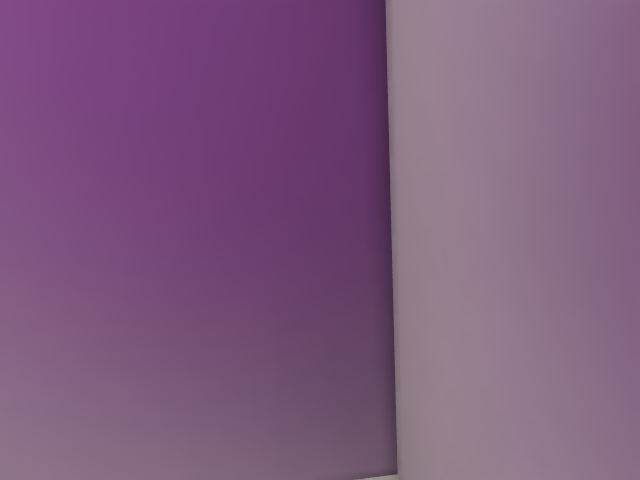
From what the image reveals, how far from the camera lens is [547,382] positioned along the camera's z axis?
243 mm

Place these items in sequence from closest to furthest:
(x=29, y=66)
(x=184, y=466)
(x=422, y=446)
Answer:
(x=29, y=66)
(x=422, y=446)
(x=184, y=466)

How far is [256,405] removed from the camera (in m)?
0.943

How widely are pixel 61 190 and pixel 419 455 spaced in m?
0.731

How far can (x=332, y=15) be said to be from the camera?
1.758ft

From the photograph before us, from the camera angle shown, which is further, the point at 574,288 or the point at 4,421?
the point at 4,421

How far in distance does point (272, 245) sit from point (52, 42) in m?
0.410

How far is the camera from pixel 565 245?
207 millimetres

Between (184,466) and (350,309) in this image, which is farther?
(184,466)

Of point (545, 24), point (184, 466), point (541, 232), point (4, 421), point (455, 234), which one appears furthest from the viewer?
point (184, 466)

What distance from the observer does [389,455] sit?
1.087 m

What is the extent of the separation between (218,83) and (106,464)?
3.172ft

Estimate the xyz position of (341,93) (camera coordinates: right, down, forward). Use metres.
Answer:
(0.030, -0.205, 0.589)

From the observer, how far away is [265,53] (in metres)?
0.555

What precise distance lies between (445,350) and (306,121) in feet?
1.189

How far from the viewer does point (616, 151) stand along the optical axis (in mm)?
164

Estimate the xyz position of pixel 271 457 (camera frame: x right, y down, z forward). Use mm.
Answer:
(-122, 547, 1057)

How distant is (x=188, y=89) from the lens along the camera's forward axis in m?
0.572

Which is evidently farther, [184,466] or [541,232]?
[184,466]

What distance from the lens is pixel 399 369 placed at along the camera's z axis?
2.754 ft

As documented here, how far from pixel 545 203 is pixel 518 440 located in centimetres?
17.9

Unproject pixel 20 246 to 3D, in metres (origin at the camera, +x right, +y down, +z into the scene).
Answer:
(-0.489, 0.011, 0.686)

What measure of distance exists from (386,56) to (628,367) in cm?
49.6
